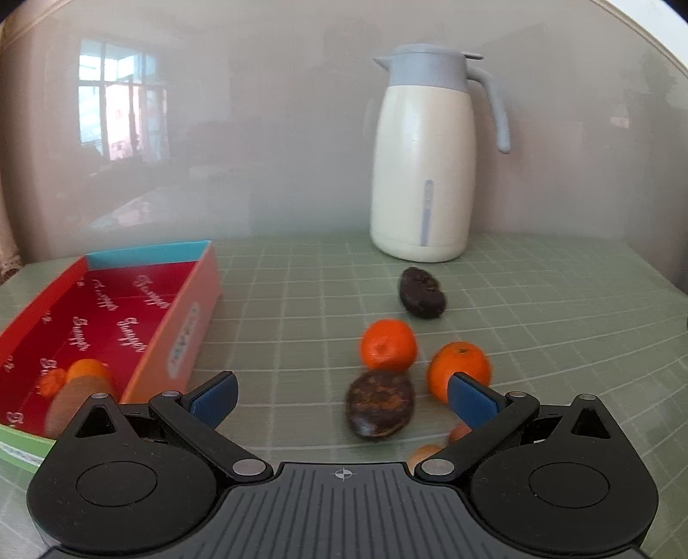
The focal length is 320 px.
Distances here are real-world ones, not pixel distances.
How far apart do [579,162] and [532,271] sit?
0.994ft

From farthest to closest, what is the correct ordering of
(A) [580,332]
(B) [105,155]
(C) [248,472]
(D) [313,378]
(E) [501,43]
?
(B) [105,155]
(E) [501,43]
(A) [580,332]
(D) [313,378]
(C) [248,472]

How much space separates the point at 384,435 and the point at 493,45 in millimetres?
549

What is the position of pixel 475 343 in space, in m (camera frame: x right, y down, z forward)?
(0.110, 0.038, 0.253)

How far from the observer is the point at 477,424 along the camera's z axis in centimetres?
10.5

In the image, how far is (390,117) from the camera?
0.33 meters

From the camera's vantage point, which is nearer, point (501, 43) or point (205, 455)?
point (205, 455)

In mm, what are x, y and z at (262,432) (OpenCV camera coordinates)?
(-50, 82, 179)

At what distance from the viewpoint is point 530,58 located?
13.96 inches

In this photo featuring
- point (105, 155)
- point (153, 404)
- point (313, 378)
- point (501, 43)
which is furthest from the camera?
point (105, 155)

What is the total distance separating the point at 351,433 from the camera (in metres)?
0.18

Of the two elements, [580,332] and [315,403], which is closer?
[315,403]

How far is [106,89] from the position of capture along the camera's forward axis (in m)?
0.33

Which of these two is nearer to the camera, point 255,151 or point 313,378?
point 313,378

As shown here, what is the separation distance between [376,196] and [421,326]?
185mm

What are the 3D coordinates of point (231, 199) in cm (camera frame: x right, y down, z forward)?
(-17.3, -15.1, 45.6)

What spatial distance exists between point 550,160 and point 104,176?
0.78 m

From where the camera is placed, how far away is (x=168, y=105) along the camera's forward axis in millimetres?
372

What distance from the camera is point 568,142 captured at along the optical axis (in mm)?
427

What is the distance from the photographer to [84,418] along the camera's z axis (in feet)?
0.22

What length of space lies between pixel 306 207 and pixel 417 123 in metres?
0.22

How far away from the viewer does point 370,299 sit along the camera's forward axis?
0.32 m

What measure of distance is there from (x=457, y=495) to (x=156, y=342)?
16.8 cm
